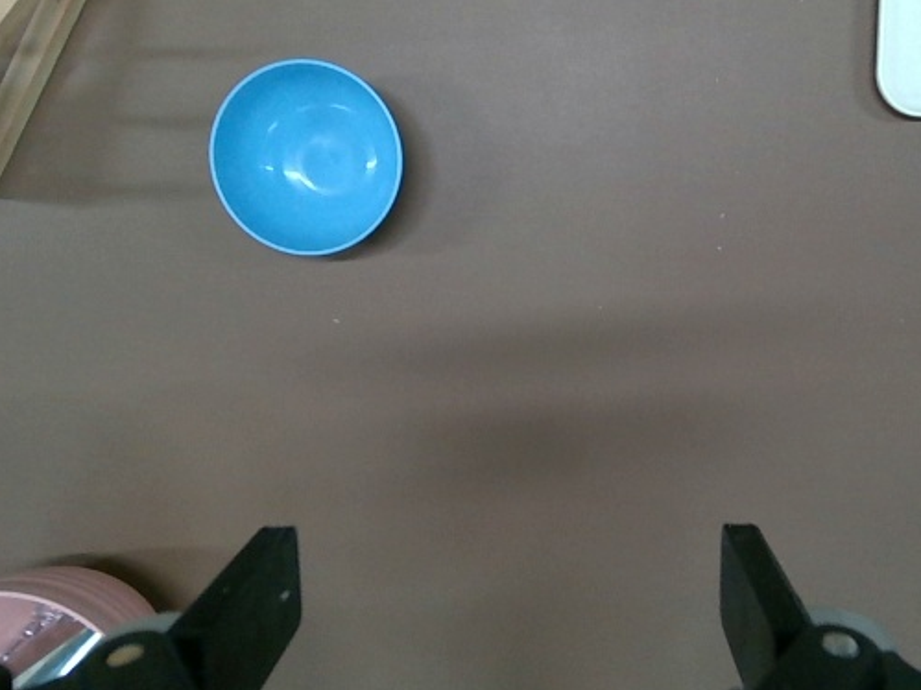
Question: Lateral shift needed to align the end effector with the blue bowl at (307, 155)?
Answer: My estimate is 17.8 cm left.

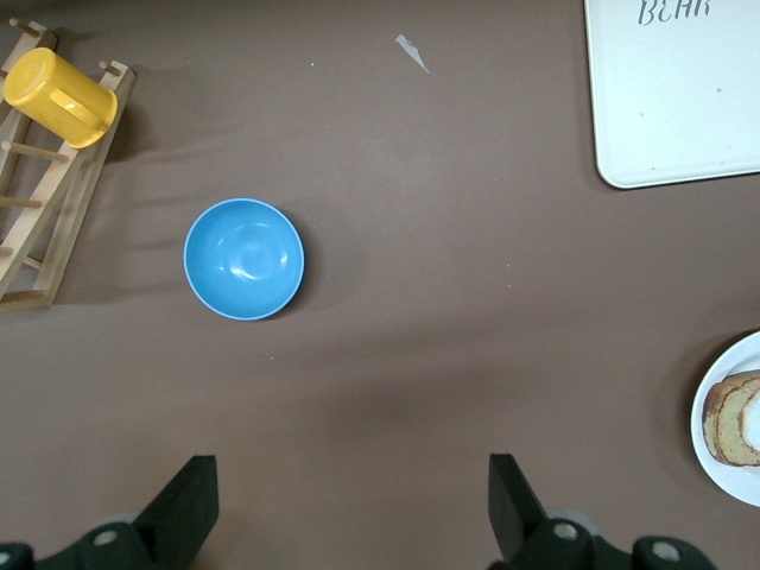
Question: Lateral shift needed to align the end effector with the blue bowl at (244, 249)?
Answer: My estimate is 15.7 cm left.

